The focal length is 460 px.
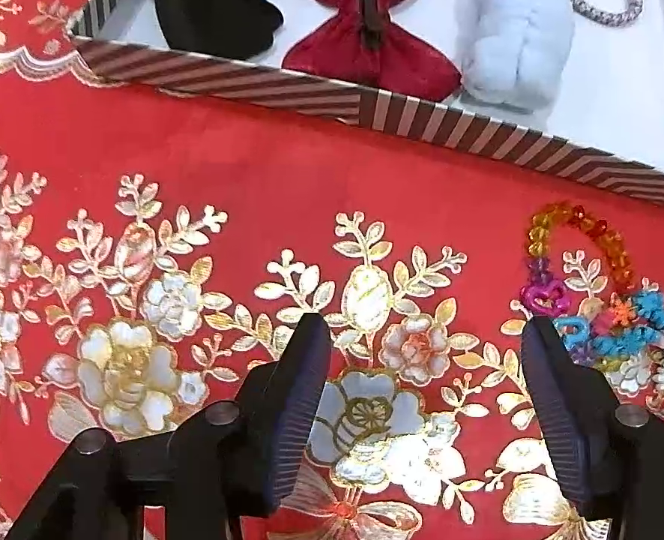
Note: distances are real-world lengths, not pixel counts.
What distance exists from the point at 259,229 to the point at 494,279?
103 millimetres

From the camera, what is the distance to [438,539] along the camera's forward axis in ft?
0.561

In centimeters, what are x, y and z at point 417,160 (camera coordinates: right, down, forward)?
(3.7, -4.9, 19.9)

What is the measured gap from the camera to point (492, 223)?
0.637 feet

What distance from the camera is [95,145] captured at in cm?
20.3

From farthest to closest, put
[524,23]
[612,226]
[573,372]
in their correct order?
1. [612,226]
2. [524,23]
3. [573,372]

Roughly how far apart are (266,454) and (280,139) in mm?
153

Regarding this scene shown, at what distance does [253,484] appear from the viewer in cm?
7.3

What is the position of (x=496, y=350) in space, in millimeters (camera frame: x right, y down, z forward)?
(68, 35, 185)

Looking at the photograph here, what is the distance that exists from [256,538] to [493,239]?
167 mm

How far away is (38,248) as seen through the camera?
0.195m

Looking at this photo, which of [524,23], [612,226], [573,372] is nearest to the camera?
[573,372]

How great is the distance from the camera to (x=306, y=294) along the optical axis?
0.623ft

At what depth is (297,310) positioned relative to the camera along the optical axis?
189 millimetres

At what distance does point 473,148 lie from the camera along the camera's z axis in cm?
19.0

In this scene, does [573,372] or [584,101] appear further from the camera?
[584,101]

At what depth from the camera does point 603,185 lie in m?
0.188

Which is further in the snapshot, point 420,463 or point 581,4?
point 581,4

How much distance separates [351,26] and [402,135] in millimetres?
58

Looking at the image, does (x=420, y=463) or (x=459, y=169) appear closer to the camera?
(x=420, y=463)

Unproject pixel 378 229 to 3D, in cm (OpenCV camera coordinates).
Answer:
(1.9, -1.7, 19.4)

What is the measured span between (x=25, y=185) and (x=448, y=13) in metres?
0.241

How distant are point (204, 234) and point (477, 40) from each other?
0.148 metres
